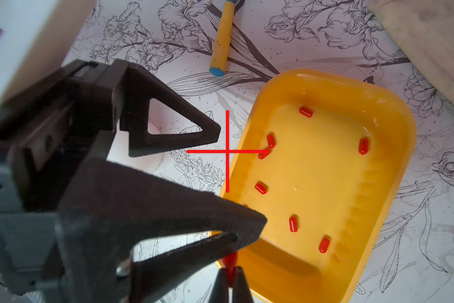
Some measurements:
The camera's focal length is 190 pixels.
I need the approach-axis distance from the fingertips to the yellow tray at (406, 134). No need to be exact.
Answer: Roughly 0.12 meters.
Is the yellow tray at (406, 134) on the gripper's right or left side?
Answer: Right.
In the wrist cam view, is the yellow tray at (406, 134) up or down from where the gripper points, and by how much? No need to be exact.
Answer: Up: 0.03 meters.
